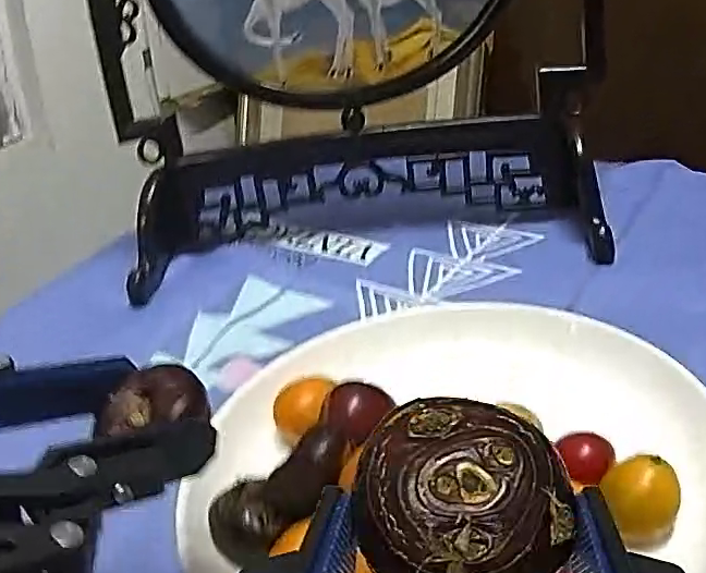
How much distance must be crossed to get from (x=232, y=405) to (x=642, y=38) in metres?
1.035

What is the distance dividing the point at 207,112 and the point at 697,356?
1.458 m

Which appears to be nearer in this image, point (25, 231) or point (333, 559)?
point (333, 559)

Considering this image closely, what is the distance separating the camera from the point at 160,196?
1.826 feet

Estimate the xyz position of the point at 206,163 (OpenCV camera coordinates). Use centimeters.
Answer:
(-12.6, -10.4, 55.6)

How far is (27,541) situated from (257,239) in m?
0.483

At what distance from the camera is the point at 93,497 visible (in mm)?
143

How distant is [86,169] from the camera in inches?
55.87

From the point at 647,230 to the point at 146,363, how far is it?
0.400m

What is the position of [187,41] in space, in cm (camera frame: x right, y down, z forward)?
(-13.9, -19.7, 51.0)

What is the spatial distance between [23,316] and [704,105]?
1067 mm

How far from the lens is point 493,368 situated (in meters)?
0.369

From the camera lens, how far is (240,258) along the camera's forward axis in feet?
1.851

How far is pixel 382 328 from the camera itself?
1.270 ft

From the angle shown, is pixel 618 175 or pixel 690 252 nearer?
pixel 690 252

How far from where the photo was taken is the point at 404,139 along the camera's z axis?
0.529 metres

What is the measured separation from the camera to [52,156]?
135.1cm

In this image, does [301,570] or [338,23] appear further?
[338,23]

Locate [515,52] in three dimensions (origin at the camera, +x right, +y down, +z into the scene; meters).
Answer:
(0.300, -0.455, 1.212)

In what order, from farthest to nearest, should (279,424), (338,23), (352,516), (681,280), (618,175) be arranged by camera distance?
(618,175)
(338,23)
(681,280)
(279,424)
(352,516)

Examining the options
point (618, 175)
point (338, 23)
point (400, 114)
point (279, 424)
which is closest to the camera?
point (279, 424)

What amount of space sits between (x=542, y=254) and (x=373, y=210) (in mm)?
152

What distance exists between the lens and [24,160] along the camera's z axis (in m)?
1.306
